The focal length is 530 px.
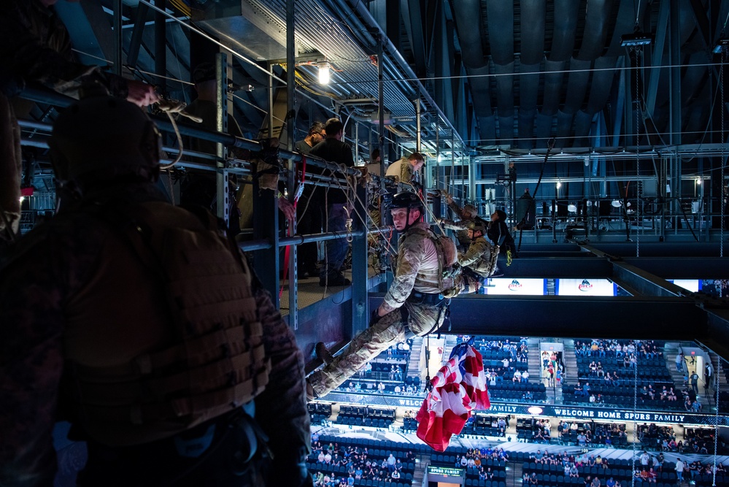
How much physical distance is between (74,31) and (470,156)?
11.4 m

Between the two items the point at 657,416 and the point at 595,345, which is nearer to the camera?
the point at 657,416

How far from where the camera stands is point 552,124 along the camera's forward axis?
23891 mm

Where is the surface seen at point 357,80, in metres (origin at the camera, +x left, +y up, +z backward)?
(0.09, 2.08, -6.81)

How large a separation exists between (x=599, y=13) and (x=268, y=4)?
12.2m

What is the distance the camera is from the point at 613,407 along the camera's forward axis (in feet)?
28.7

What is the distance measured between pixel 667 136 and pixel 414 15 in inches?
528

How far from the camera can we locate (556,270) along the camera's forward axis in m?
9.72

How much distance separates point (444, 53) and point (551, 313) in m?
9.21

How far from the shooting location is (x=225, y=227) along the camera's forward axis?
1.72m

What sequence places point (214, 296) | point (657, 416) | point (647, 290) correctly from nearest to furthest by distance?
point (214, 296) < point (647, 290) < point (657, 416)

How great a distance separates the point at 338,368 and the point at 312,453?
30.2 feet

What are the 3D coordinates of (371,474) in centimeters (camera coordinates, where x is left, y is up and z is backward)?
(-15, -536, -1241)

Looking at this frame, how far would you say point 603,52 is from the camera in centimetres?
1727

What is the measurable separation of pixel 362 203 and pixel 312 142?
1593 mm

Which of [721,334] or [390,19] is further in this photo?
[390,19]

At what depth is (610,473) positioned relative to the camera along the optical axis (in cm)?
1173

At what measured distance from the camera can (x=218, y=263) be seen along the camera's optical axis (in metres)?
1.50

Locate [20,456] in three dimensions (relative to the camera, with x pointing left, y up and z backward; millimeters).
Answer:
(785, -485, -1217)

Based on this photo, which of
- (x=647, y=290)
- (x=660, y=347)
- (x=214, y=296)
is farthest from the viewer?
(x=660, y=347)

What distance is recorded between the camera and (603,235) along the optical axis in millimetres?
14828

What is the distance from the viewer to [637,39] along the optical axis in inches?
340
